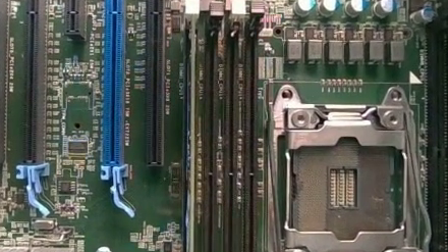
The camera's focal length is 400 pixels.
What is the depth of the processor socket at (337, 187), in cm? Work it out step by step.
Physical size ≈ 7.0 cm
Edge pixels: (269, 187), (408, 187)
Apparent size = 408 − 269 = 139 px
Depth = focal length × physical size / apparent size = 400 × 7.0 / 139 = 20.1 cm
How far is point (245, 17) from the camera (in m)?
0.201
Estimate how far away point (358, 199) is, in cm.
20.3
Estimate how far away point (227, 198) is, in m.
0.204
